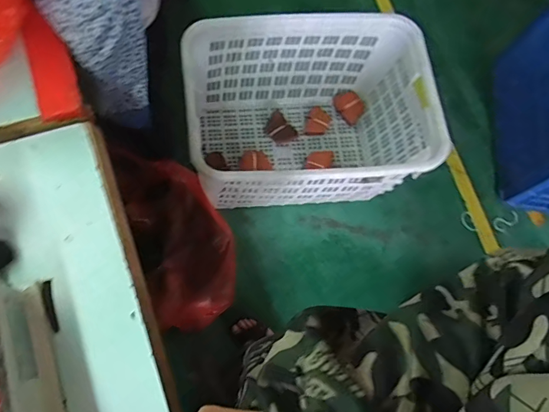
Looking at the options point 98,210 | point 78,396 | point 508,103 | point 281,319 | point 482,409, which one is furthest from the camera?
point 508,103

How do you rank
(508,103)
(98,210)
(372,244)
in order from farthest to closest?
(508,103), (372,244), (98,210)

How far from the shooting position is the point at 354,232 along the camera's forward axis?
1.466 meters

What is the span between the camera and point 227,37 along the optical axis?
1.305 metres

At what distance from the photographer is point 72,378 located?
1.608 ft

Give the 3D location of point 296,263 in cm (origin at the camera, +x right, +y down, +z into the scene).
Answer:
(6.0, 18.2, 138.9)

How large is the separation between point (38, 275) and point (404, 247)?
1.204m

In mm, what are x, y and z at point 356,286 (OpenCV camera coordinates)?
(242, 255, 1422)

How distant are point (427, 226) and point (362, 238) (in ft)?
0.708

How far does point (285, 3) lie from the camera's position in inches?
73.68

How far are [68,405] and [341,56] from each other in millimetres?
1271

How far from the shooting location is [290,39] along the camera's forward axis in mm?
1361

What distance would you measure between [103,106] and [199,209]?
1.656 ft

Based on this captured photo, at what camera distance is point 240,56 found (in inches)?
54.08

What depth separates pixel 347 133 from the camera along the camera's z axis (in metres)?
1.590

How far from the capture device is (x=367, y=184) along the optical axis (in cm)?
128.3

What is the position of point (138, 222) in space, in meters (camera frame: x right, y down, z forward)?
(-0.393, 0.047, 1.215)

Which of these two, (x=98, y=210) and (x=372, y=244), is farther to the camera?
(x=372, y=244)

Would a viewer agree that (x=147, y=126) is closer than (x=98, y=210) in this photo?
No

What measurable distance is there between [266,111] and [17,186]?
1085 mm

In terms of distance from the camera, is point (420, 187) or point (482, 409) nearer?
point (482, 409)

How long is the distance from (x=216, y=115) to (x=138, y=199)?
1.433 feet

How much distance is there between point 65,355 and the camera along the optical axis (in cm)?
49.6
